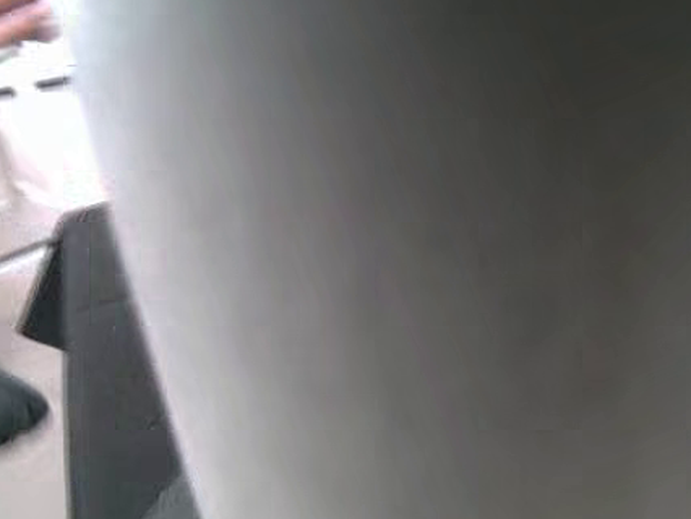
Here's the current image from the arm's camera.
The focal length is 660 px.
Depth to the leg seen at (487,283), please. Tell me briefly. 1.7 inches or so.
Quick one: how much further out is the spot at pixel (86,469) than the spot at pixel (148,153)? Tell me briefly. About 8.3 inches further away.
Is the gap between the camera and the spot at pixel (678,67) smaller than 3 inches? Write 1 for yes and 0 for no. 1
